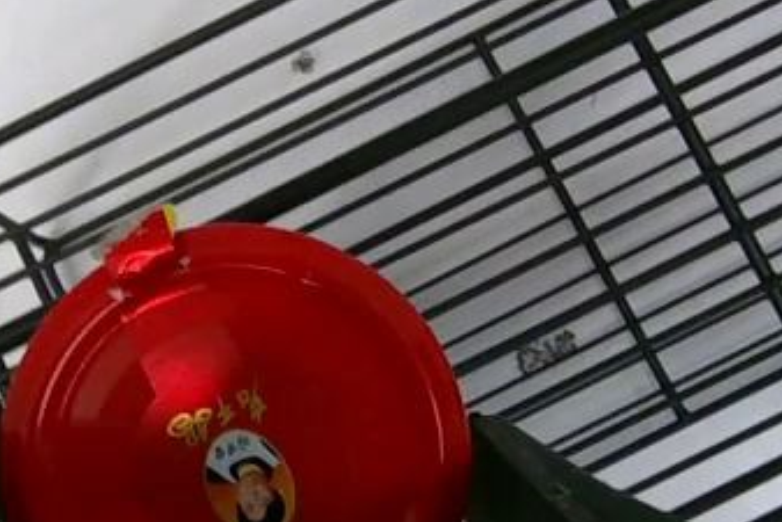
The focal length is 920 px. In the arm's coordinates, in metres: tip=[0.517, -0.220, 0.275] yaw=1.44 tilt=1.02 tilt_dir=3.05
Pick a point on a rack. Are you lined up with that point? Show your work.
Rack: pixel (681, 309)
Where the gripper would land if lowered vertically: (229, 425)
Gap right in the image ≈ 0.168 m
Gap up in the image ≈ 0.055 m
Image right, in the arm's axes = (cos(yaw), sin(yaw)) = (cos(1.44), sin(1.44)) = (0.130, 0.991)
Image up, in the arm's axes = (-sin(yaw), cos(yaw)) = (-0.991, 0.130)
Move = gap right × image right + gap up × image up = 0.168 × (0.130, 0.991) + 0.055 × (-0.991, 0.130) = (-0.033, 0.174) m
New position = tip + move = (0.517, -0.220) + (-0.033, 0.174) = (0.484, -0.046) m
Length of the move = √((-0.033)² + 0.174²) = 0.177 m
Lined up (within 0.02 m)? 0.177 ≥ 0.02, so no
